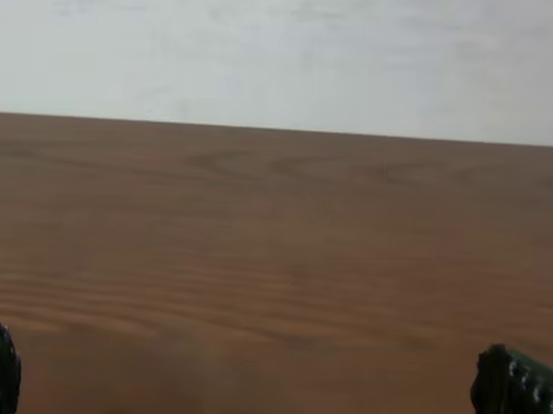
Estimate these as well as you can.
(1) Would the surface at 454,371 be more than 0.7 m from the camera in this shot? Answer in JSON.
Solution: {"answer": false}
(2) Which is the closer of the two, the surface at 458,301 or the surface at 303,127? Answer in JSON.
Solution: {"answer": "surface at 458,301"}
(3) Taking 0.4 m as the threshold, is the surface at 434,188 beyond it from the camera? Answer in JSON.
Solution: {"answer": true}
